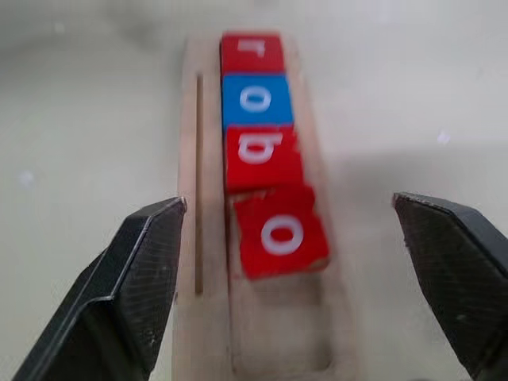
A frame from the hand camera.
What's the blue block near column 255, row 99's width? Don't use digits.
Three centimetres.

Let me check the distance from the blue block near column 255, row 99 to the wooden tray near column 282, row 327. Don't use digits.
Ten centimetres.

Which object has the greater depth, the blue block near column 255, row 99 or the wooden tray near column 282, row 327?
The blue block.

